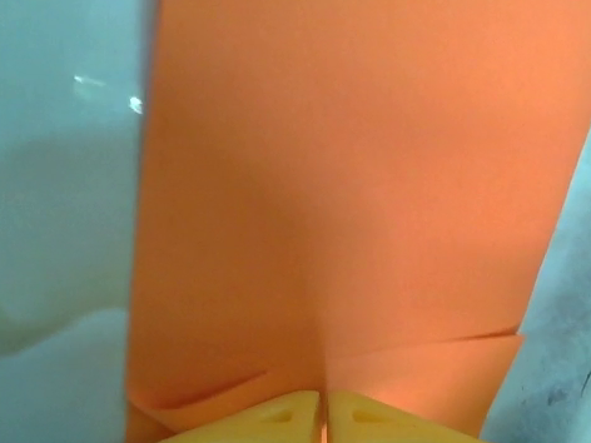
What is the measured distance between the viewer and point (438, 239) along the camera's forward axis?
0.323 feet

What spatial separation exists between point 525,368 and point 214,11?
0.129m

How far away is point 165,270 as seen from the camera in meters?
0.068

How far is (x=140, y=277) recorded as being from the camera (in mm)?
66

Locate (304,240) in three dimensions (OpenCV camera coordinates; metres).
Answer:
(0.002, 0.003, 0.080)

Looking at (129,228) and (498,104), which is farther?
(498,104)

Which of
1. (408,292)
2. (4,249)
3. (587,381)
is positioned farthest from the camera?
(587,381)

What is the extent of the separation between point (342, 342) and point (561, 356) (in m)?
0.098

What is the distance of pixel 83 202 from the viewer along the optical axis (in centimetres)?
5.9

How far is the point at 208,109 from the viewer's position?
0.064m

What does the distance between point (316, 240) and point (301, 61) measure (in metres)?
0.028

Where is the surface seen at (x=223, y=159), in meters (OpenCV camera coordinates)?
(-0.010, -0.008, 0.068)

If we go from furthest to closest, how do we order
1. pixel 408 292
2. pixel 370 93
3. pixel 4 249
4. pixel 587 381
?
pixel 587 381 > pixel 408 292 > pixel 370 93 > pixel 4 249

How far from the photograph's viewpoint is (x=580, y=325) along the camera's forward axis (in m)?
0.152

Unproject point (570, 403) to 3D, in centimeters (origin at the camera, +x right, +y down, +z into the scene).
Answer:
(9.7, 6.4, 16.7)

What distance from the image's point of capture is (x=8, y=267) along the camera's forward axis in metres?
0.057

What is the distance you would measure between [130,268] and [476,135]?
0.224 ft

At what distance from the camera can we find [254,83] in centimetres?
6.7

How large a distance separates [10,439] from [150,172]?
38 millimetres

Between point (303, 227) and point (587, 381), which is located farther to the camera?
point (587, 381)

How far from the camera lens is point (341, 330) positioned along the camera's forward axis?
0.091m

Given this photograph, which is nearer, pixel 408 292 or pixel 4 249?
pixel 4 249

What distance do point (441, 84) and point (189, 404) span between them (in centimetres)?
6.8
